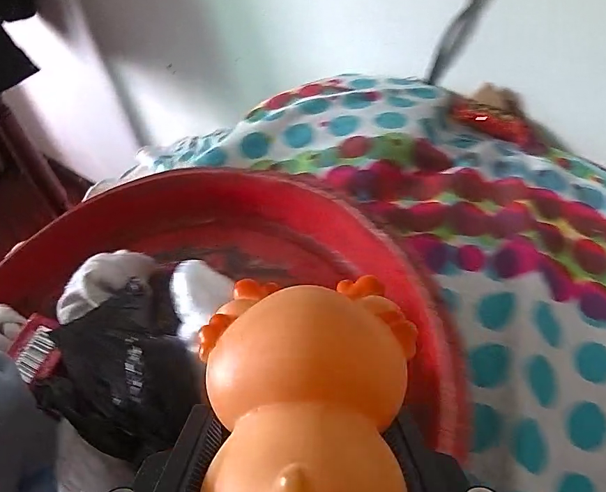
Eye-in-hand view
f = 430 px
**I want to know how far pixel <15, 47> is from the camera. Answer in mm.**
666 mm

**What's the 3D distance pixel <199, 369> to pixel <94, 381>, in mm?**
47 mm

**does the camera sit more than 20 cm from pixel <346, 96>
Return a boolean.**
true

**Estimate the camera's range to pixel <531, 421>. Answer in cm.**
15.2 cm

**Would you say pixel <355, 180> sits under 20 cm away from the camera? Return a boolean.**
false

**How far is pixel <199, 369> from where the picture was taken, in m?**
0.167 m

